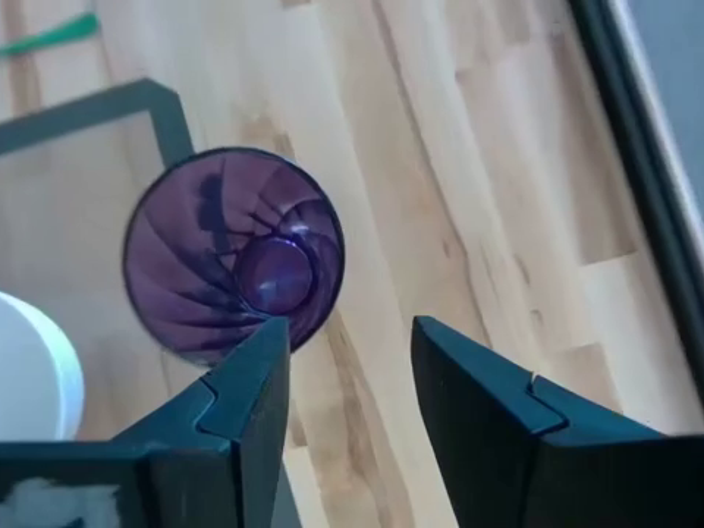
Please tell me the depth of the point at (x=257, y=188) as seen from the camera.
0.190m.
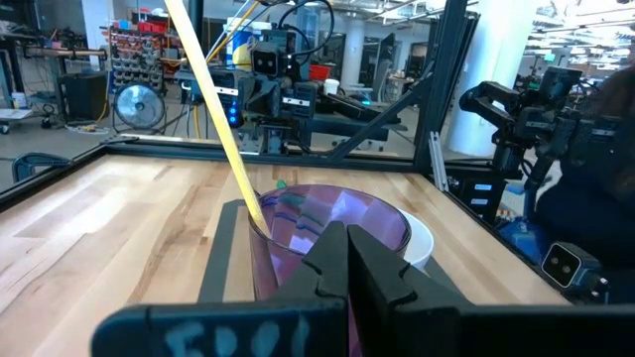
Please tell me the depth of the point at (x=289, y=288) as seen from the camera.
0.064m.
